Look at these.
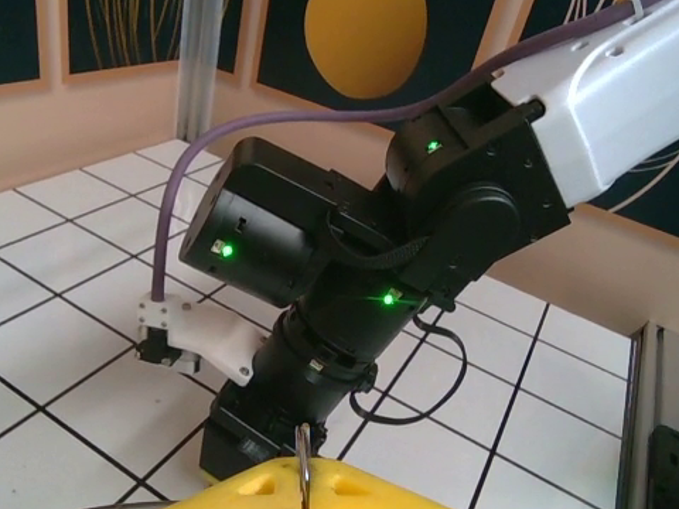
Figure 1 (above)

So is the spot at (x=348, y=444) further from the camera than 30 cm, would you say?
yep

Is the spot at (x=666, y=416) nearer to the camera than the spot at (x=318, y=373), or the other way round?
the spot at (x=318, y=373)

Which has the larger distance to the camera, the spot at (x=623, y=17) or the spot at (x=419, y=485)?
the spot at (x=419, y=485)

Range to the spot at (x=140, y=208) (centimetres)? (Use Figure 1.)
67.4 cm

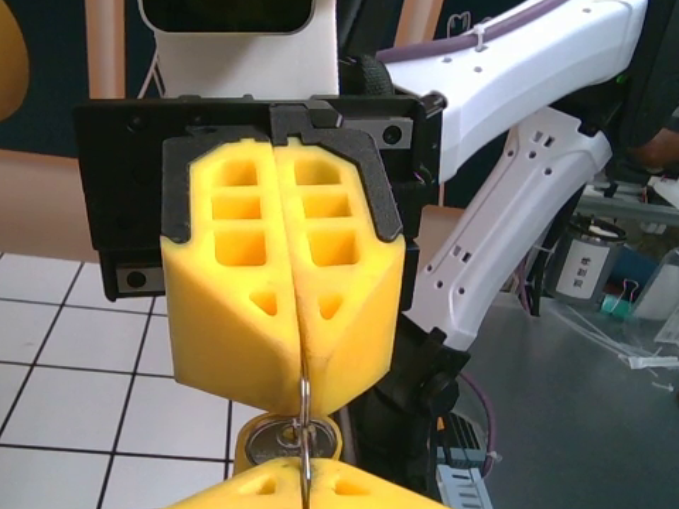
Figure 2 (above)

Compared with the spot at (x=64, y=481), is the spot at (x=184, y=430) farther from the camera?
yep

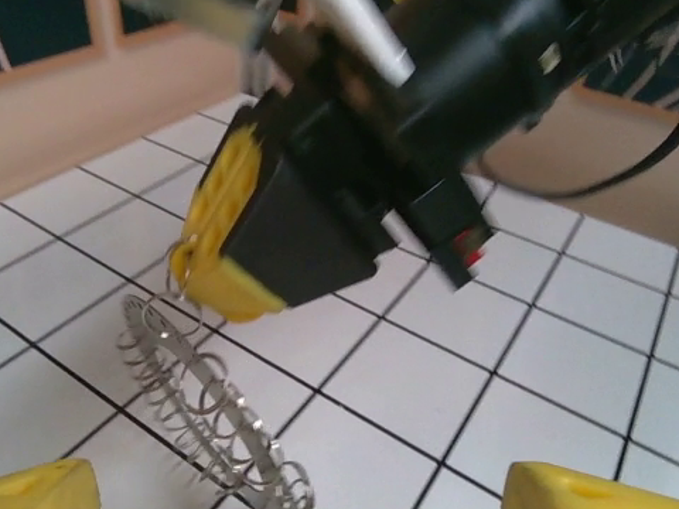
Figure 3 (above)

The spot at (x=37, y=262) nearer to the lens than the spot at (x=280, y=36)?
nope

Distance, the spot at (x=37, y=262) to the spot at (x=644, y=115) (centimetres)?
64.3 cm

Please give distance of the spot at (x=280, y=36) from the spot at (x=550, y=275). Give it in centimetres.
43.4 cm

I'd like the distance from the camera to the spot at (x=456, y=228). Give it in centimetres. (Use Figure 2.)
46.3 cm

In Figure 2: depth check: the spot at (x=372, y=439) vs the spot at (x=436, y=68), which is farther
the spot at (x=372, y=439)

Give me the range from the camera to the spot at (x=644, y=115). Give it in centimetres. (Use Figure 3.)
64.0 cm

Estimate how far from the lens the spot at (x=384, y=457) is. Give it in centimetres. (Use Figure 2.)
49.8 cm

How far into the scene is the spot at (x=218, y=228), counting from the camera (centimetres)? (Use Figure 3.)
18.9 cm

